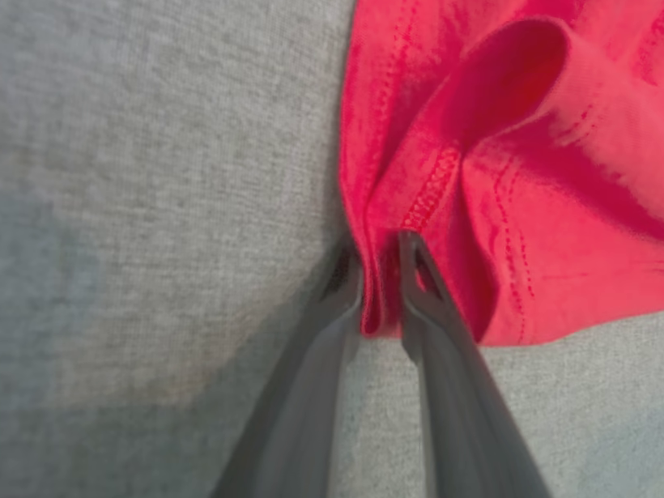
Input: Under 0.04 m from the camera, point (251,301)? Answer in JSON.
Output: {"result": false}
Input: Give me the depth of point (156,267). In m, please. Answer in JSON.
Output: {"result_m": 0.071}
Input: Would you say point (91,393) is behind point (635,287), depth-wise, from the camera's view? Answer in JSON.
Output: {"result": false}
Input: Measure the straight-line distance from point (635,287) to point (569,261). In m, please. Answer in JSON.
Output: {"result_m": 0.059}
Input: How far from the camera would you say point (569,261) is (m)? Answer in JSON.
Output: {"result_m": 0.129}
